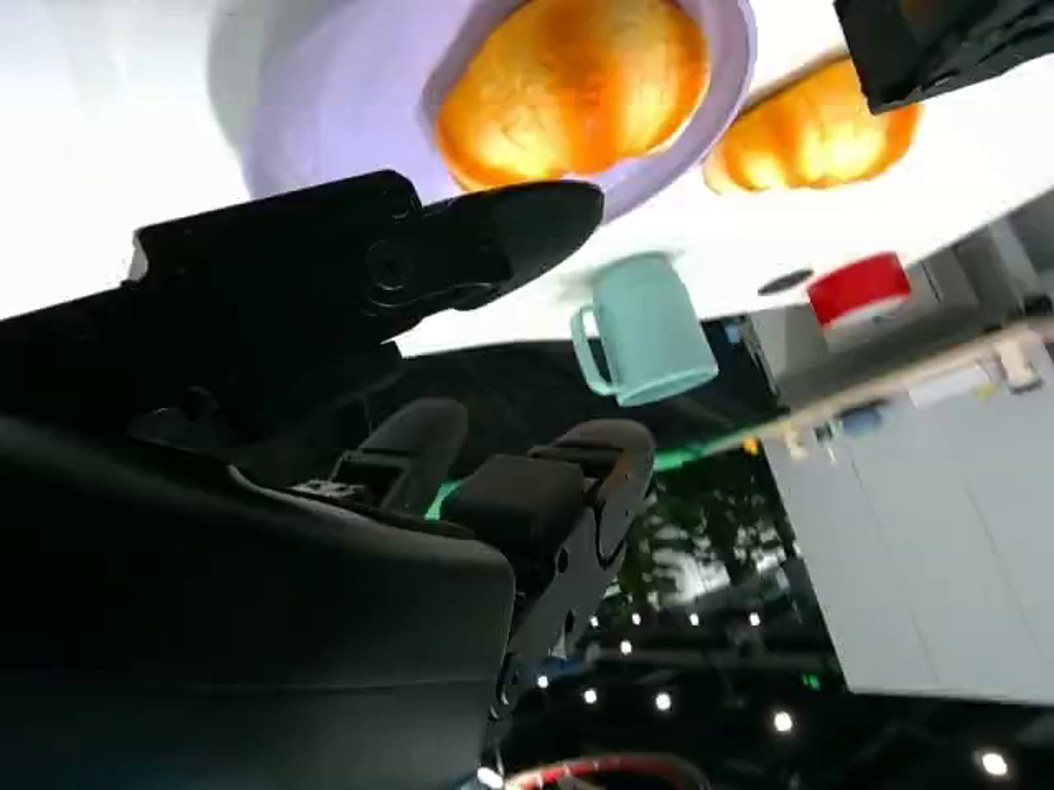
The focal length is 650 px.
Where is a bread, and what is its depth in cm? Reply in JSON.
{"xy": [583, 86], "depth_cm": 20.2}
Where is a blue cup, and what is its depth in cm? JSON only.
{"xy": [656, 349], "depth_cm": 45.7}
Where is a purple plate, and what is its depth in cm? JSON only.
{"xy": [353, 94], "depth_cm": 22.6}
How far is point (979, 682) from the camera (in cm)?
202.8
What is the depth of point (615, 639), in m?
4.741
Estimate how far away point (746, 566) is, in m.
4.186
